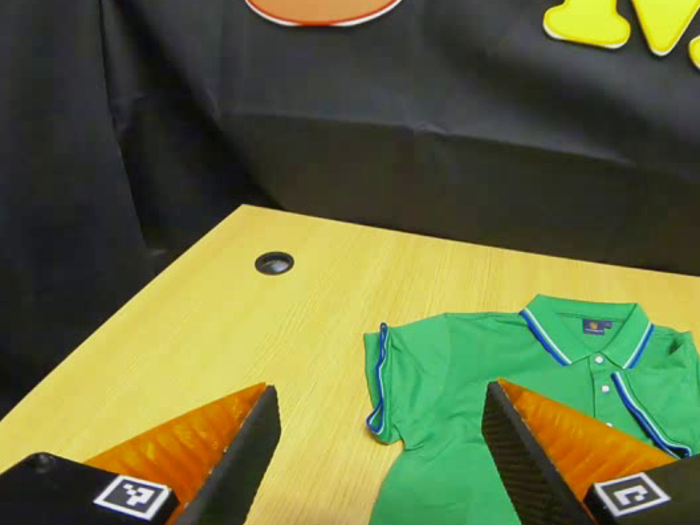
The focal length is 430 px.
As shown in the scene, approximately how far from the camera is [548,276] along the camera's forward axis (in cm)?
54.4

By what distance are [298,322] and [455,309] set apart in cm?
18.4

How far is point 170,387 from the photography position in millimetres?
363

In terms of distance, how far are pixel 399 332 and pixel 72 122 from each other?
0.60 m

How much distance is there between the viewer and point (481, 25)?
43.8 centimetres

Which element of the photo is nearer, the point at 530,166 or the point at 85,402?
the point at 85,402

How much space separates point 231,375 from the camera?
0.39 m

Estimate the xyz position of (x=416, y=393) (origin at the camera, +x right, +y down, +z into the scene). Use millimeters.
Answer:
(59, 139, 373)

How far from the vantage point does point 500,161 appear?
1.714 feet

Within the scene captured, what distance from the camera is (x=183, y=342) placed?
41.7 centimetres

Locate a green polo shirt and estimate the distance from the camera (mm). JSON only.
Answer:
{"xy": [460, 509], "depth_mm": 262}

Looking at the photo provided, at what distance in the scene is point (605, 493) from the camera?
66mm

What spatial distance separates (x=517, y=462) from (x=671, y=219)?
1.855 ft

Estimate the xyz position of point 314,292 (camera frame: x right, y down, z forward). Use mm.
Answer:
(-43, 41, 511)

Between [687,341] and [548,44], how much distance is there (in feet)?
1.47

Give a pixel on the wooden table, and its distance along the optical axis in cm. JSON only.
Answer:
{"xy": [207, 337], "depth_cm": 42.8}

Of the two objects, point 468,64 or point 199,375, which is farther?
point 468,64

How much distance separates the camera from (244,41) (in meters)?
0.53
